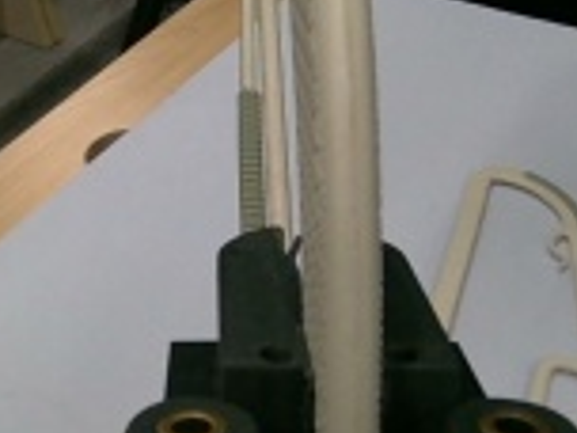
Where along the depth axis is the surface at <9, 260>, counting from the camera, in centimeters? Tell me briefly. The surface at <9, 260> is at a depth of 50 cm.
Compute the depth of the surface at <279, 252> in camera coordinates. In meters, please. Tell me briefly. The depth of the surface at <279, 252> is 0.12 m.
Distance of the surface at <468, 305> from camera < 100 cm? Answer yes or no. yes
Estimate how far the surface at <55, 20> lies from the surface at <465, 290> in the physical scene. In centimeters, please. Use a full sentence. The direct distance between the surface at <465, 290> and the surface at <55, 20> works out to 156 cm.
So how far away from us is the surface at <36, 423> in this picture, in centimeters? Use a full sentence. In this image, the depth of the surface at <36, 423> is roughly 41 cm.
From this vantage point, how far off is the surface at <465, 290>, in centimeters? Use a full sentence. Measured from the camera, the surface at <465, 290> is 45 cm away.
